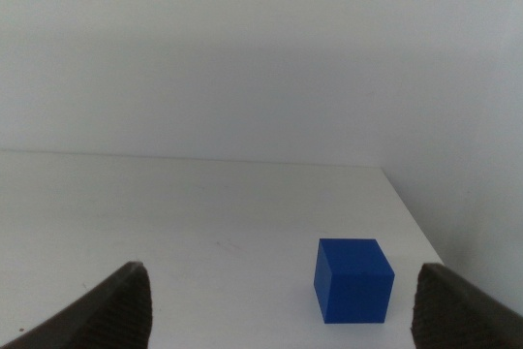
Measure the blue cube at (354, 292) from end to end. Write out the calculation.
True size ≈ 6.8 cm
Opposite edges: (354, 238), (354, 323)
Apparent size = 323 − 238 = 85 px
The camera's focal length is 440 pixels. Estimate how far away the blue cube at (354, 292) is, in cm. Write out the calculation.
Distance = focal length × true size ÷ apparent size = 440 × 6.8 ÷ 85 = 35.2 cm
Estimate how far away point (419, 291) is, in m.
0.12
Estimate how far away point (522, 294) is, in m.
0.52
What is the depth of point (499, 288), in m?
0.57
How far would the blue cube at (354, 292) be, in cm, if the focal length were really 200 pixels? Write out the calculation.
Distance = focal length × true size ÷ apparent size = 200 × 6.8 ÷ 85 = 16.0 cm
